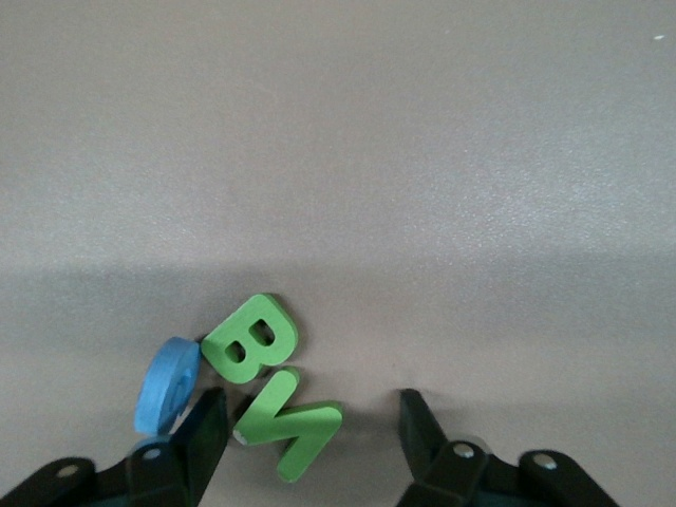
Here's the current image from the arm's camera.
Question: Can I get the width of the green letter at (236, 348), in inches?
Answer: 0.9 in

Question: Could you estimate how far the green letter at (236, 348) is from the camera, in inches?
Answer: 5.9 in

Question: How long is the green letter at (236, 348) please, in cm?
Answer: 3.2 cm

